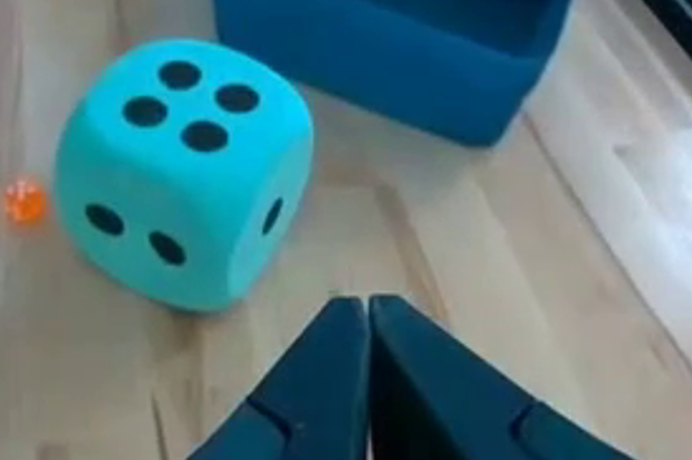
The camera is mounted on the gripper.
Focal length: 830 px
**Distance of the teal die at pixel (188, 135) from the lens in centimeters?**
30.2 centimetres

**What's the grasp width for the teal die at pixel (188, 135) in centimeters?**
9.5 centimetres

